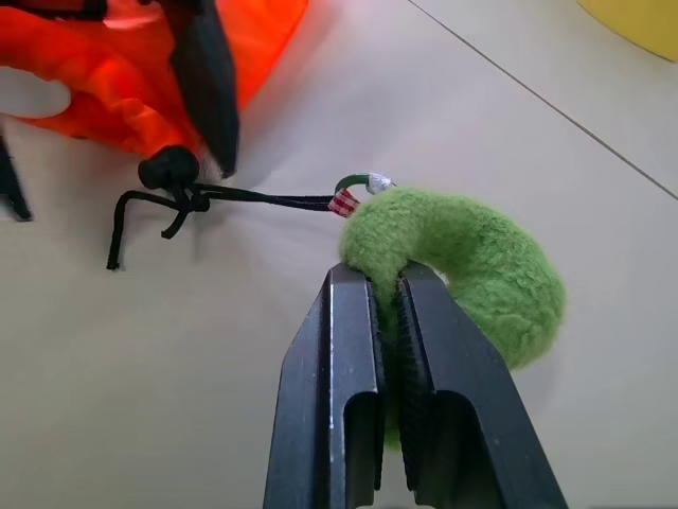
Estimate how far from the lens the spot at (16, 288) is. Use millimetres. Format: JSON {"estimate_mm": 131}
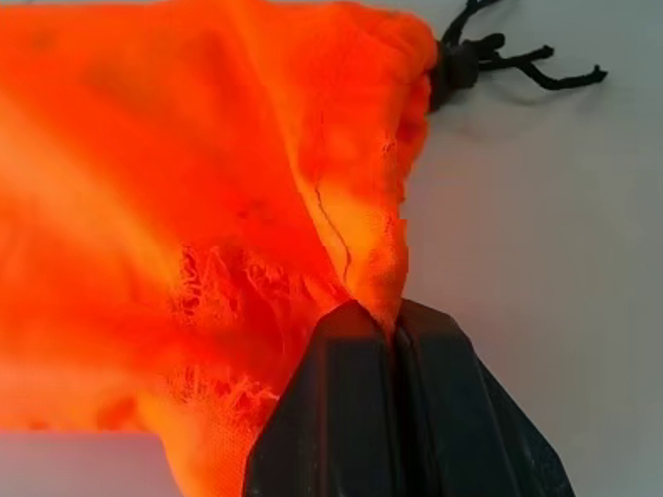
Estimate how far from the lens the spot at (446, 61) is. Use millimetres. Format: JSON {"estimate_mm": 167}
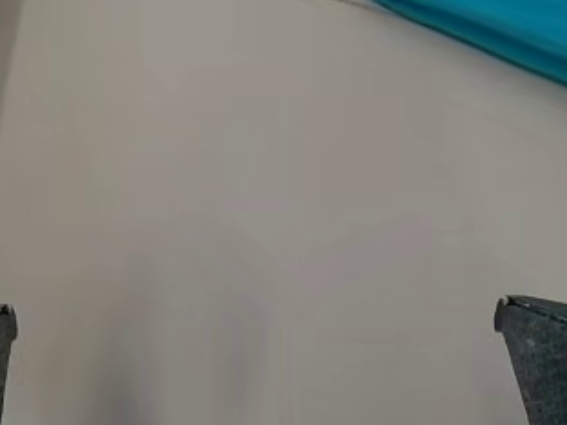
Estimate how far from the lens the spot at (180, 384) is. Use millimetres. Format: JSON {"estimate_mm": 145}
